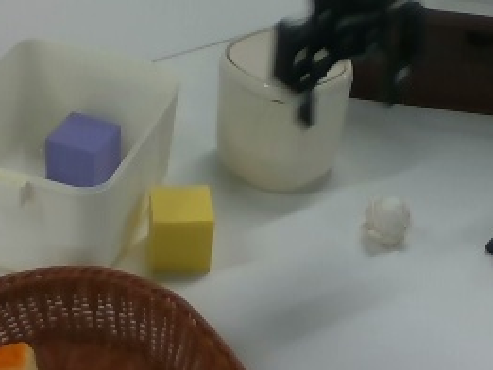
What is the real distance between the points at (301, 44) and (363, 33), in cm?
6.4
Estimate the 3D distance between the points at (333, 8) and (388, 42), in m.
0.08
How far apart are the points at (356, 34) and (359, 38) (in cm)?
1.5
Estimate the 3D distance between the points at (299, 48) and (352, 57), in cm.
6.0
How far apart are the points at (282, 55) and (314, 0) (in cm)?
5.5
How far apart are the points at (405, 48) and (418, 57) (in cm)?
1.5
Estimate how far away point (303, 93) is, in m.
1.03
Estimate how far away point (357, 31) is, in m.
1.02
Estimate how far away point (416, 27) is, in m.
1.05
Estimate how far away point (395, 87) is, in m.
1.07
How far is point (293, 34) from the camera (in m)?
0.99
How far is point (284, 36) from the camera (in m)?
1.00
